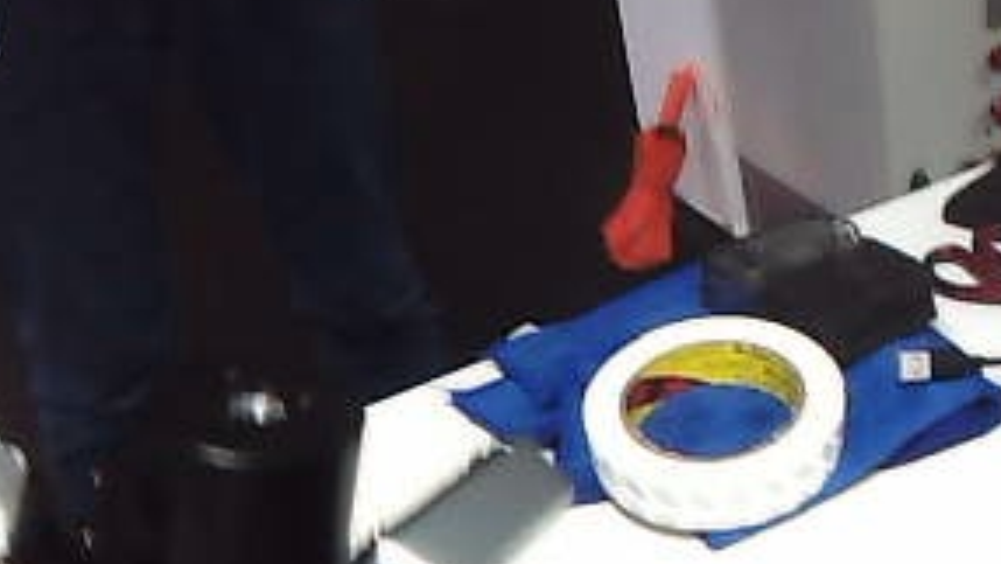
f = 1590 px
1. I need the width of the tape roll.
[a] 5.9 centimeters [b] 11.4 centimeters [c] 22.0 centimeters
[b] 11.4 centimeters
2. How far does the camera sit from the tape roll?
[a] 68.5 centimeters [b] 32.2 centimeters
[a] 68.5 centimeters
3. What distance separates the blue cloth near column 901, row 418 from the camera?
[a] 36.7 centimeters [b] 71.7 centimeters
[b] 71.7 centimeters
